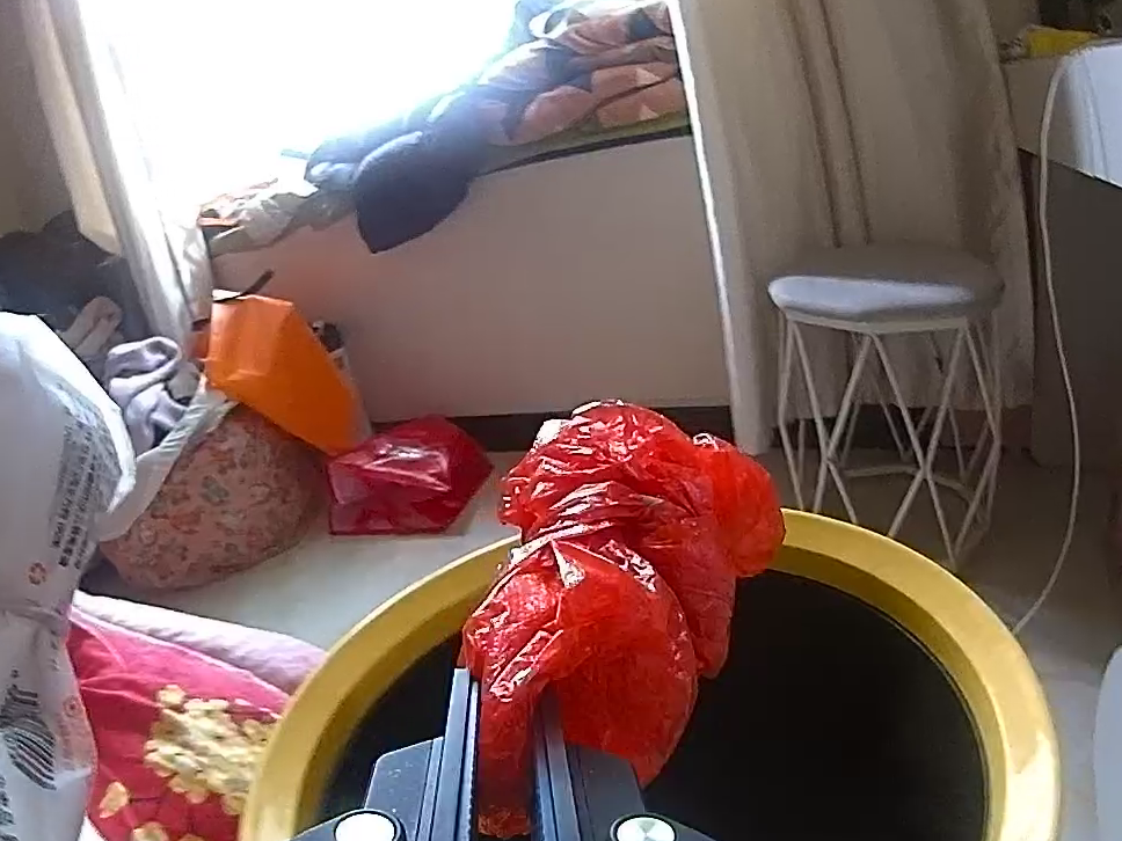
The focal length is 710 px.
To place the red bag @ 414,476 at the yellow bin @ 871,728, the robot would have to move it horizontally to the right in the image.
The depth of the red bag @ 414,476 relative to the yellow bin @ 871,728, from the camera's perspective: farther.
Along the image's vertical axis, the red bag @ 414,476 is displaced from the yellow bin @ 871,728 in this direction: up.
